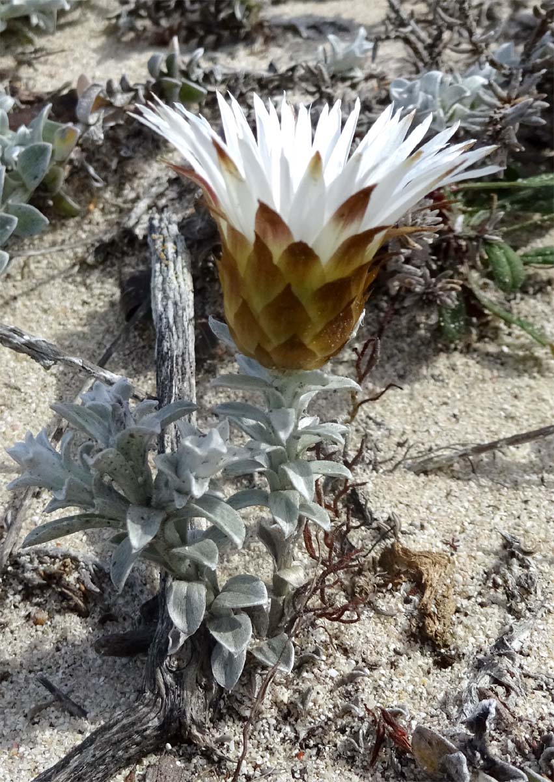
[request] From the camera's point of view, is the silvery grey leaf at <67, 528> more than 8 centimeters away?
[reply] yes
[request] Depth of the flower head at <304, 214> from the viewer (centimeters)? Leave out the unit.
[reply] 12.9
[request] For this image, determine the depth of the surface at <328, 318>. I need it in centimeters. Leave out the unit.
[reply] 13.5
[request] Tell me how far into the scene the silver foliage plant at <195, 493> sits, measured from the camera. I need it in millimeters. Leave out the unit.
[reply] 140
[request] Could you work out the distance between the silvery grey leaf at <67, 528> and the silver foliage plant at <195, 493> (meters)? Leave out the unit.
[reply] 0.020
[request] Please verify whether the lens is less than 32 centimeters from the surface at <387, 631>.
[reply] yes
